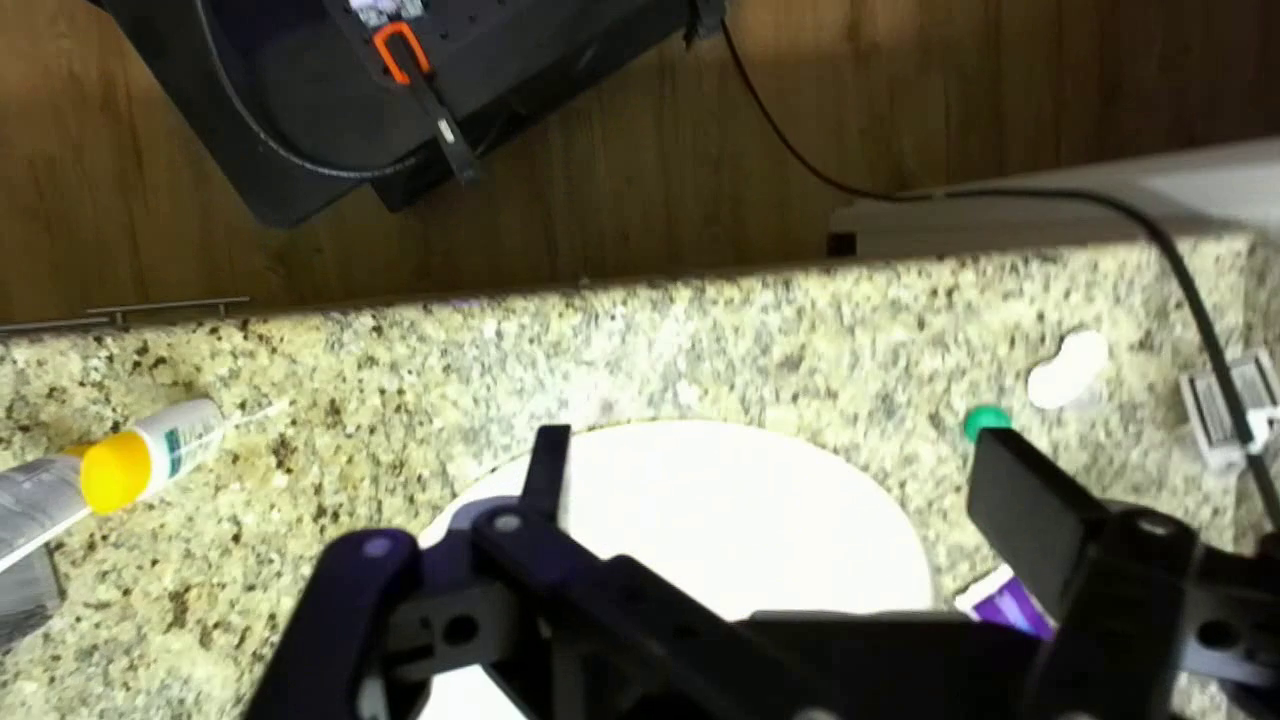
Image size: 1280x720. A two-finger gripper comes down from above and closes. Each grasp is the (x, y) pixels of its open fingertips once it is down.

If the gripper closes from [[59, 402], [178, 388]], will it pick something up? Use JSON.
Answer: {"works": false, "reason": "misses"}

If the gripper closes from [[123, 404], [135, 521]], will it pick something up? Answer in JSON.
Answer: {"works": true}

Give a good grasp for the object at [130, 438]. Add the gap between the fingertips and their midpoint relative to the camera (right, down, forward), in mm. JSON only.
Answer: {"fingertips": [[138, 393], [138, 532]], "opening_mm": 77, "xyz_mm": [-268, 53, 392]}

